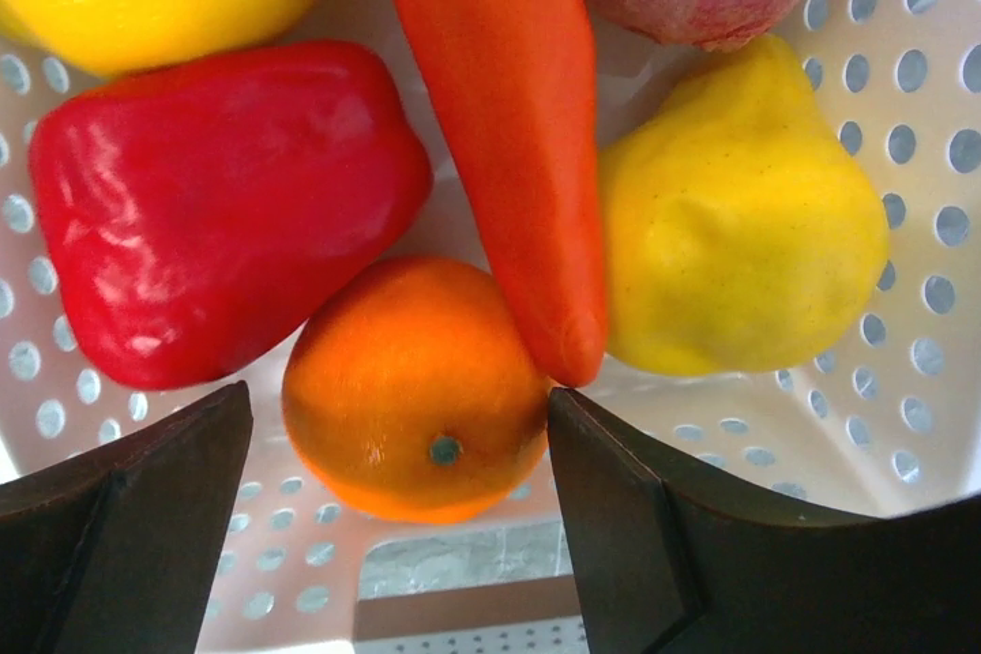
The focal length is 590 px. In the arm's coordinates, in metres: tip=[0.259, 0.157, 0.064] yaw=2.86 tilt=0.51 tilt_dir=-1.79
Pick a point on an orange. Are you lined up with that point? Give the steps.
Orange: at (417, 387)
Going straight down, the gripper lands at: (399, 398)
Offset right in the image ≈ 0.005 m
Offset up in the image ≈ 0.011 m
Image right, in the arm's axes = (cos(yaw), sin(yaw)) = (cos(2.86), sin(2.86)) = (-0.961, 0.278)
Image up, in the arm's axes = (-sin(yaw), cos(yaw)) = (-0.278, -0.961)
Move = offset right × image right + offset up × image up = 0.005 × (-0.961, 0.278) + 0.011 × (-0.278, -0.961) = (-0.008, -0.009) m
Target = tip + move = (0.259, 0.157) + (-0.008, -0.009) = (0.251, 0.148) m
Length of the move = √((-0.008)² + (-0.009)²) = 0.012 m
Lined up (within 0.02 m)? 0.012 < 0.02, so yes
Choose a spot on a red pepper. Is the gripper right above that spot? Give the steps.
Red pepper: at (232, 169)
Going straight down, the gripper lands at: (399, 398)
Offset right in the image ≈ -0.033 m
Offset up in the image ≈ 0.057 m
Image right, in the arm's axes = (cos(yaw), sin(yaw)) = (cos(2.86), sin(2.86)) = (-0.961, 0.278)
Image up, in the arm's axes = (-sin(yaw), cos(yaw)) = (-0.278, -0.961)
Move = offset right × image right + offset up × image up = -0.033 × (-0.961, 0.278) + 0.057 × (-0.278, -0.961) = (0.016, -0.064) m
Target = tip + move = (0.259, 0.157) + (0.016, -0.064) = (0.275, 0.093) m
Length of the move = √(0.016² + (-0.064)²) = 0.066 m
Lined up (within 0.02 m)? 0.066 ≥ 0.02, so no
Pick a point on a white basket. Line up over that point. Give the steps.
White basket: at (854, 429)
Going straight down, the gripper lands at: (399, 398)
Offset right in the image ≈ 0.121 m
Offset up in the image ≈ -0.011 m
Image right, in the arm's axes = (cos(yaw), sin(yaw)) = (cos(2.86), sin(2.86)) = (-0.961, 0.278)
Image up, in the arm's axes = (-sin(yaw), cos(yaw)) = (-0.278, -0.961)
Move = offset right × image right + offset up × image up = 0.121 × (-0.961, 0.278) + (-0.011) × (-0.278, -0.961) = (-0.113, 0.044) m
Target = tip + move = (0.259, 0.157) + (-0.113, 0.044) = (0.146, 0.201) m
Length of the move = √((-0.113)² + 0.044²) = 0.121 m
Lined up to begin with (within 0.02 m)? 0.121 ≥ 0.02, so no
